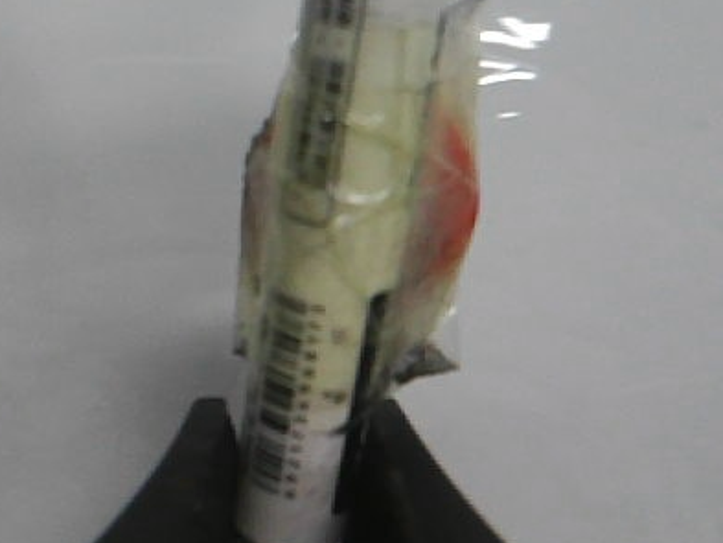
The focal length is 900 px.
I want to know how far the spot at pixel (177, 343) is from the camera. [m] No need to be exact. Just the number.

0.17

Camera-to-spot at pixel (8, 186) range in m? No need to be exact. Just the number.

0.16

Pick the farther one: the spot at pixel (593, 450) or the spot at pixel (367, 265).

spot at pixel (593, 450)

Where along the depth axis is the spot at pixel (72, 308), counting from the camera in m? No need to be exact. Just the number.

0.17

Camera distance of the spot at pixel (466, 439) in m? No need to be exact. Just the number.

0.19

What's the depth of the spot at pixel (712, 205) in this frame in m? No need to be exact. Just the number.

0.19

